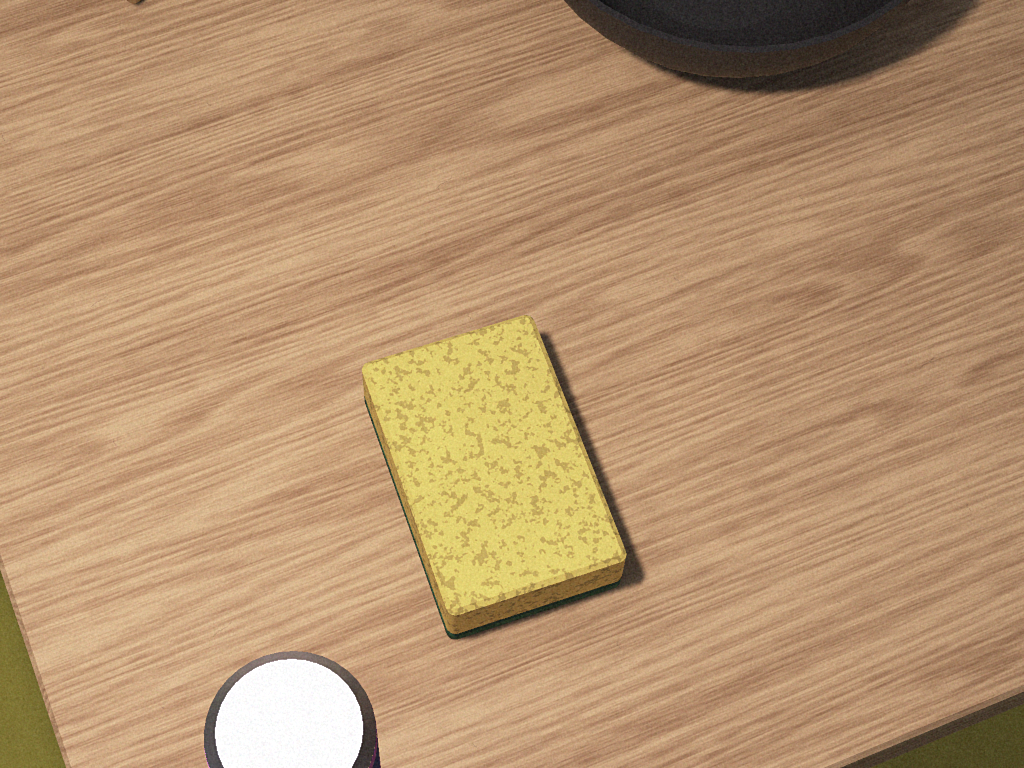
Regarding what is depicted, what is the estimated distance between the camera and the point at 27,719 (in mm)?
1544

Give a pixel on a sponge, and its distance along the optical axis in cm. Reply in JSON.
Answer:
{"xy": [492, 476], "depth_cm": 78.8}

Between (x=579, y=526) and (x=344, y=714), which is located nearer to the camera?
(x=344, y=714)

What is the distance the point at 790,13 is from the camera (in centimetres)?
91.3

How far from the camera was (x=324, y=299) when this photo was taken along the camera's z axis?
2.799 feet

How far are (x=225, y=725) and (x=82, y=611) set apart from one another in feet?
0.566

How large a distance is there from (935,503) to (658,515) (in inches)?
4.32

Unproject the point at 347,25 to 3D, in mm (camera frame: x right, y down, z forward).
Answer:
(-72, -156, 910)

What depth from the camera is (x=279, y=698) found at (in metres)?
0.644

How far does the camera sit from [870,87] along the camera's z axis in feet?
2.967

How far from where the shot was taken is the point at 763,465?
2.716 feet

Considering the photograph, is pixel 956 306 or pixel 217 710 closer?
pixel 217 710

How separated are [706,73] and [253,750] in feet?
1.177

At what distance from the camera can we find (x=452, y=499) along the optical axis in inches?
30.86

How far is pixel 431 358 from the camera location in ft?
2.652

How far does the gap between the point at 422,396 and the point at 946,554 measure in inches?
8.38

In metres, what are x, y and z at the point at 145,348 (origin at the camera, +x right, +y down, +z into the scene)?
(-0.147, -0.014, 0.842)

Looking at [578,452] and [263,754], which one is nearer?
[263,754]
